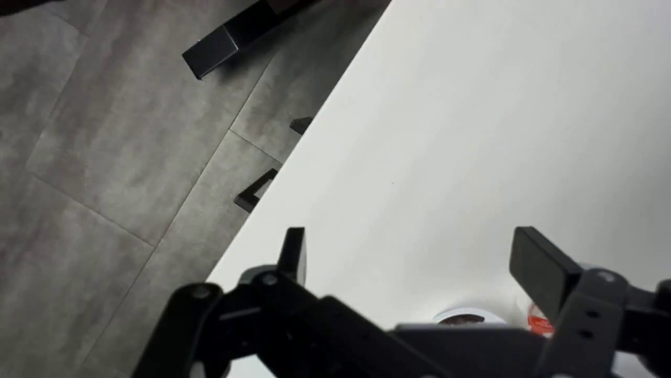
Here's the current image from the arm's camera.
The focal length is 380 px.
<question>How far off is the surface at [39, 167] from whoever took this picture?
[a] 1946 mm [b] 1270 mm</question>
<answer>b</answer>
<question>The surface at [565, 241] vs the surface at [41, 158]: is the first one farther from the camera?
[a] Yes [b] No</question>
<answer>b</answer>
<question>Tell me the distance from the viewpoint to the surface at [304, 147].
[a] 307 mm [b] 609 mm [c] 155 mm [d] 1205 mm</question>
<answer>a</answer>
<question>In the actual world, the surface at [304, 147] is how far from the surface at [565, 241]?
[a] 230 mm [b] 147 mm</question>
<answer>a</answer>
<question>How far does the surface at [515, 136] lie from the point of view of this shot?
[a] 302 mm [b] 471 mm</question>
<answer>a</answer>
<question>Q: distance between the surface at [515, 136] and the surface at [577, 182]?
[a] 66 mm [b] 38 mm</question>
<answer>a</answer>
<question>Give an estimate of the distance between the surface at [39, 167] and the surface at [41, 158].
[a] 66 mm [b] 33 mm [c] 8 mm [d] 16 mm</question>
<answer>b</answer>
